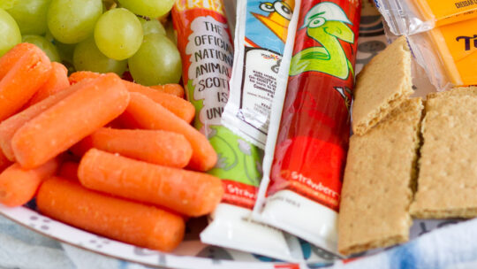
From this photo, how wide is the baby carrot at pixel [110, 215]? I need it in millimeters. 16 millimeters
How wide is the graham cracker at pixel [381, 182], so I know how far to open the claw? I need it in millimeters. 27 millimeters
How long do you think the baby carrot at pixel [110, 215] is? I need it in millimeters. 59 millimeters
